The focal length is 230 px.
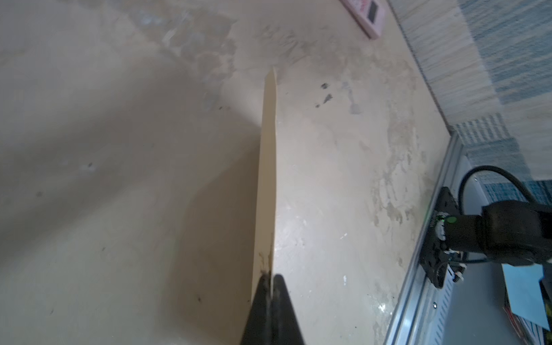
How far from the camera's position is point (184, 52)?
212 millimetres

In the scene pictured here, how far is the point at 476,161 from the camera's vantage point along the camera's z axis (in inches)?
24.15

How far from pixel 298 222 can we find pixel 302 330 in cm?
10.4

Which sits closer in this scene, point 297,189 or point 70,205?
point 70,205

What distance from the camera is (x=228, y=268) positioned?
0.700ft

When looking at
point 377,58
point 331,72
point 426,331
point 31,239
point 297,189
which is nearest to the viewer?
point 31,239

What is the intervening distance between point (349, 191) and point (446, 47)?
1.580 feet

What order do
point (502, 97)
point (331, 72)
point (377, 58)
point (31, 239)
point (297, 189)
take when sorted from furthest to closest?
point (502, 97) > point (377, 58) > point (331, 72) > point (297, 189) > point (31, 239)

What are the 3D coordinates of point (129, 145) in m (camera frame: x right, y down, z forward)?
(-0.118, -0.021, 0.179)

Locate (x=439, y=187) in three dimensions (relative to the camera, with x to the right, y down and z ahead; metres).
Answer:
(0.344, 0.028, 0.485)

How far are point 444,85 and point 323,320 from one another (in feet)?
2.010

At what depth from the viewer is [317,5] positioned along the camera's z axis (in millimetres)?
337

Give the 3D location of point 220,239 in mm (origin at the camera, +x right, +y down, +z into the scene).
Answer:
(-51, 57, 212)

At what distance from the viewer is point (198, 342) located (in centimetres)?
19.3

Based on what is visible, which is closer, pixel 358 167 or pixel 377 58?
pixel 358 167

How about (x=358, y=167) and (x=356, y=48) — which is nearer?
(x=358, y=167)

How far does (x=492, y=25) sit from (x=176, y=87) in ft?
2.107

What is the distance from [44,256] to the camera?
0.148 metres

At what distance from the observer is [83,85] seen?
6.53 inches

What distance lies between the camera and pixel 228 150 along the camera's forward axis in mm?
226

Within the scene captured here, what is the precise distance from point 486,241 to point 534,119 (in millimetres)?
356

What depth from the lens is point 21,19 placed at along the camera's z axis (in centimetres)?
14.9

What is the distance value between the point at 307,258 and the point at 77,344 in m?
0.201
